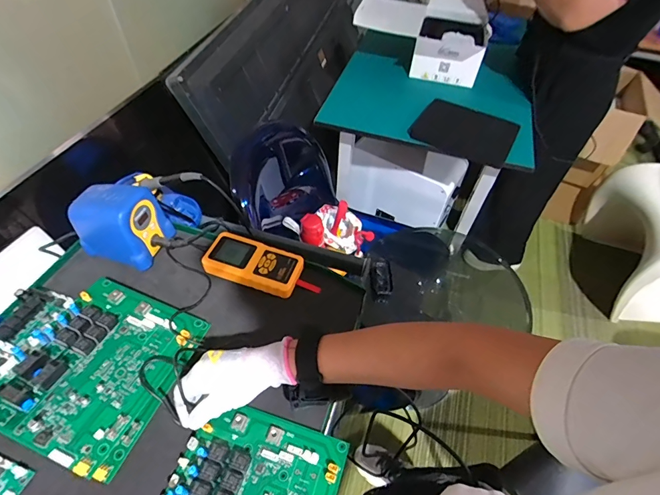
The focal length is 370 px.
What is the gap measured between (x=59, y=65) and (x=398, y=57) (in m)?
1.381

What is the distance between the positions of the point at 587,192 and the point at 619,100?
1.154 ft

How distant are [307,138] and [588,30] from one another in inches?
28.03

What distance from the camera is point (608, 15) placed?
2.567 feet

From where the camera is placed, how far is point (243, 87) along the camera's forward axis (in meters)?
1.114

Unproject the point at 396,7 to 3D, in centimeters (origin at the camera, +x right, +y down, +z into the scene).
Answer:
(21.0, -76.4, 118.4)

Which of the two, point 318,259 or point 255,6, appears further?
point 255,6

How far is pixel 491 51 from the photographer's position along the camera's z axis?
1246 millimetres

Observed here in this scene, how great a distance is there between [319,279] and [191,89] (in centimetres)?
67.2

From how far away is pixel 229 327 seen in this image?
52.4 cm

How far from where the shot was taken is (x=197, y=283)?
567mm

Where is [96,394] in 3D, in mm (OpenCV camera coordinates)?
(-270, 170, 430)

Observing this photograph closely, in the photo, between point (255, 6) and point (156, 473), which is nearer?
point (156, 473)

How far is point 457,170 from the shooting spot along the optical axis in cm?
122.2

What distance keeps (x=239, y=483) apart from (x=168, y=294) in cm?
28.0

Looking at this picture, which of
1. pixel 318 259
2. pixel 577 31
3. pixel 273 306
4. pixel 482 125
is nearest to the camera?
pixel 273 306

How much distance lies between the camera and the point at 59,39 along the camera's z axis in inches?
57.87

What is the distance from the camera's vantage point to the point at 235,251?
575 millimetres

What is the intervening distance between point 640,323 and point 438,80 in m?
1.195

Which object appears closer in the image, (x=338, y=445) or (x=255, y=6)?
(x=338, y=445)

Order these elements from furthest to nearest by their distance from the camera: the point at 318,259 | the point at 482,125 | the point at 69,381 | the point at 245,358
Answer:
the point at 482,125 > the point at 318,259 > the point at 69,381 > the point at 245,358

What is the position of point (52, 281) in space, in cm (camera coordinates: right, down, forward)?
(-41.8, 5.2, 56.1)

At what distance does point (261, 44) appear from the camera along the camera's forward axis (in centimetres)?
118.6
